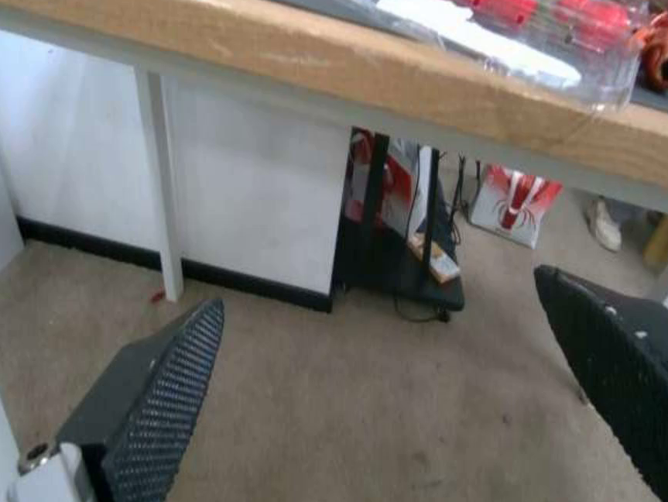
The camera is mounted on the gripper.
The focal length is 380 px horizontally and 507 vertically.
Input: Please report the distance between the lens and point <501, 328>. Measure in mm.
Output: 1206 millimetres
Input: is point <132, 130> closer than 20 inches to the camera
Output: no
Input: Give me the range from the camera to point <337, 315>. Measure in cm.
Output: 111.0 centimetres
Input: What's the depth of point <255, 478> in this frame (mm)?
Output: 766 millimetres
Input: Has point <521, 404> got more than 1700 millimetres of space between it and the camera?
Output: no
